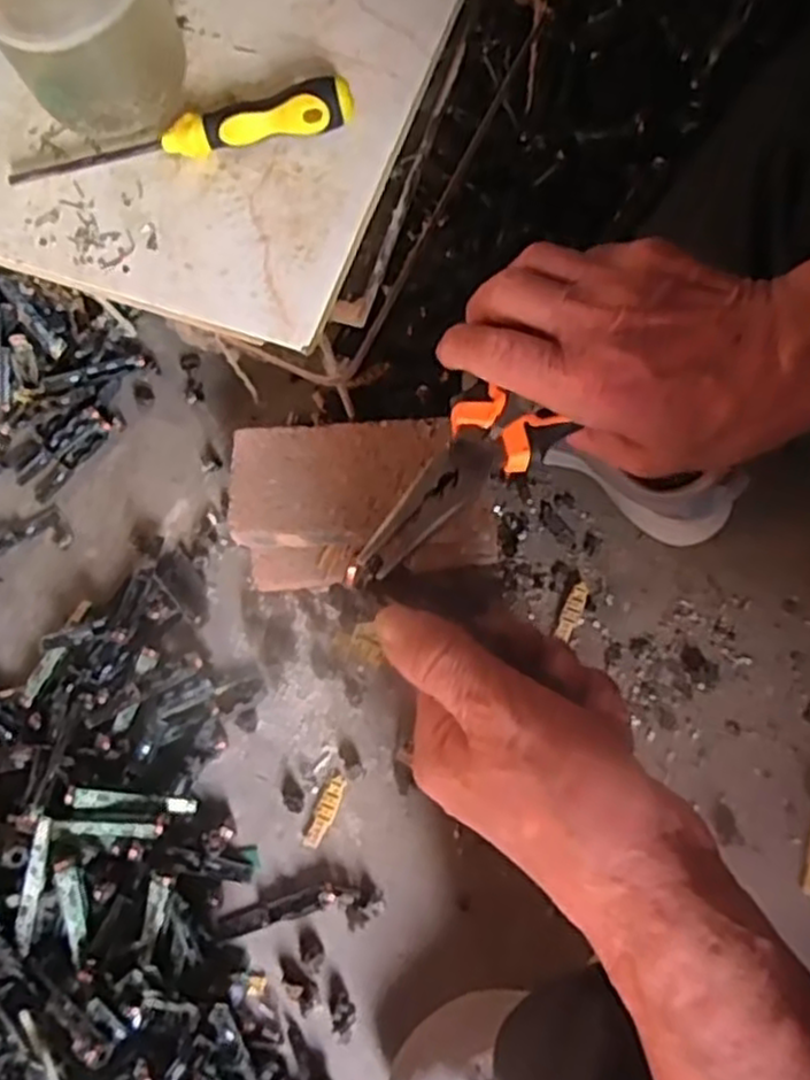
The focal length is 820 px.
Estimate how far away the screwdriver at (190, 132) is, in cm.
36.8
